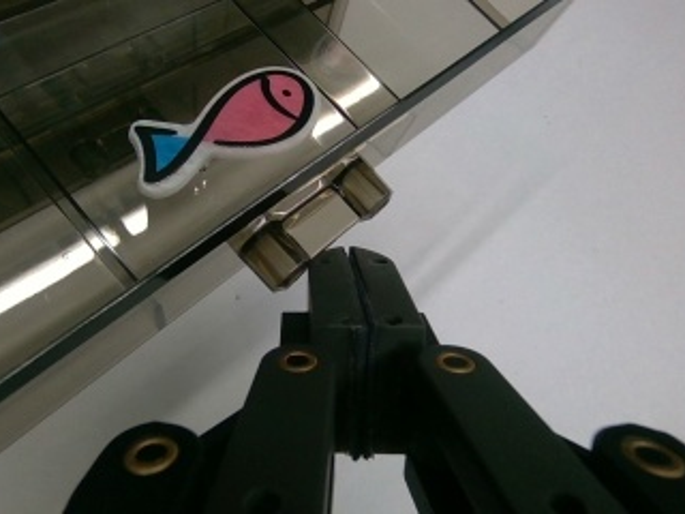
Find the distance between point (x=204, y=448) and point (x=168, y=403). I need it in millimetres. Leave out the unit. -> 105
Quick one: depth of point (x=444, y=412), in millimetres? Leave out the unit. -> 65
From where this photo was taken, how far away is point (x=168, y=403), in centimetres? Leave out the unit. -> 15.1
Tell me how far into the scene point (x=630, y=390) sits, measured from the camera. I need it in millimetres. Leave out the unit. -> 200
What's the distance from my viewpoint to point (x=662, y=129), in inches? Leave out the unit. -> 10.8
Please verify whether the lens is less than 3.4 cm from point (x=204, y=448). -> no
